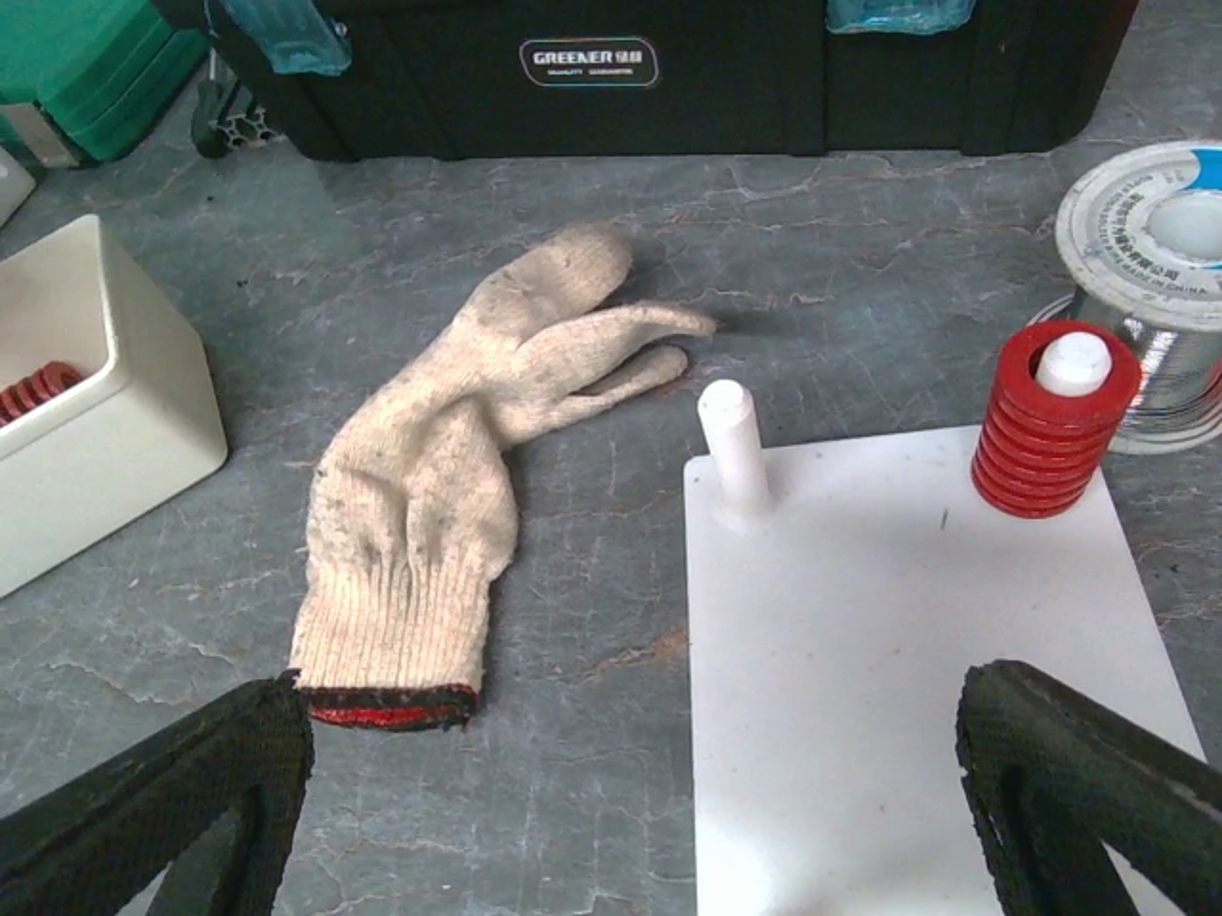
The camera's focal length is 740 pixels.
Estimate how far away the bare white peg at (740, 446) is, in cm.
19.2
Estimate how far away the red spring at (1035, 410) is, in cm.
16.9
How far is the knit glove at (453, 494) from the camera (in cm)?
25.2
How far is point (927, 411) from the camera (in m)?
0.25
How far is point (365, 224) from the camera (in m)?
0.38
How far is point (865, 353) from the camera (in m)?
0.26
